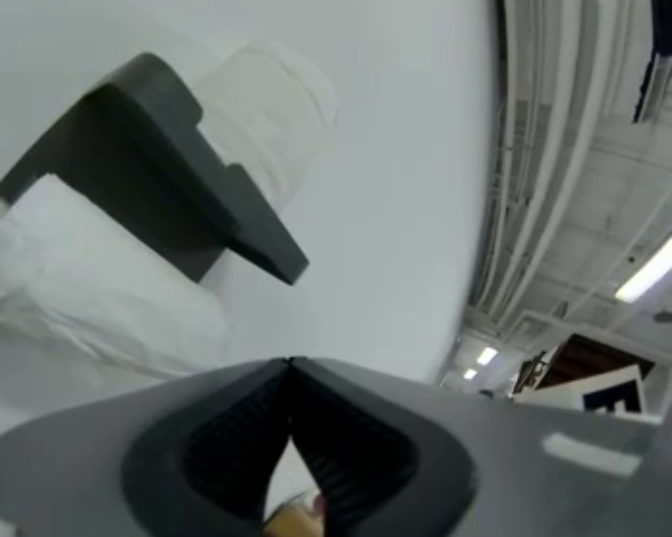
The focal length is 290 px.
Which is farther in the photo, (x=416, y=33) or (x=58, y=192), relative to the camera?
(x=416, y=33)

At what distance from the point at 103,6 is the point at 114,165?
0.10 metres

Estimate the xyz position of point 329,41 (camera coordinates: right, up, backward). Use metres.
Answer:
(0.002, 0.229, -0.244)

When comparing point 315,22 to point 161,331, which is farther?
point 315,22

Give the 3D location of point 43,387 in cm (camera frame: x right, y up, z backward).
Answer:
(-20.6, -9.9, -14.5)

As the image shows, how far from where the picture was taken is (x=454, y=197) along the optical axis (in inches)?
37.47

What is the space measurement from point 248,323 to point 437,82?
1.905 feet

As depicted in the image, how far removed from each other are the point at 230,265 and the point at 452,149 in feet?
2.41

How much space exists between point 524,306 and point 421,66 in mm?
3722

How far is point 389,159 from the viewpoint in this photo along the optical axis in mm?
441

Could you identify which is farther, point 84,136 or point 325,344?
point 325,344

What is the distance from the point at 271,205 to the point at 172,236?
95 mm

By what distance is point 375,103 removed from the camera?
13.93 inches

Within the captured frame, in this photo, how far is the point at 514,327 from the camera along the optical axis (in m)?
3.60

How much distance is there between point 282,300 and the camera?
342 mm

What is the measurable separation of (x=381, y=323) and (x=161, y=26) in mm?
688

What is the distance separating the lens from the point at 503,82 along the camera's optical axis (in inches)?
51.10

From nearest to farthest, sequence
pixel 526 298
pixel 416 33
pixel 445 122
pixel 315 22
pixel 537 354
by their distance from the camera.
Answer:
1. pixel 315 22
2. pixel 416 33
3. pixel 445 122
4. pixel 526 298
5. pixel 537 354

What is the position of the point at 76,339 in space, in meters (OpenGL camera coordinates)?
(-0.090, -0.029, -0.079)

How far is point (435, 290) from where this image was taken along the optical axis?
1195 millimetres

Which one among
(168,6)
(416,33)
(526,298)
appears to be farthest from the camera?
(526,298)

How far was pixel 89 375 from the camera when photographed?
6.89 inches

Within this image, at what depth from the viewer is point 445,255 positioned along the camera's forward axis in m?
1.14
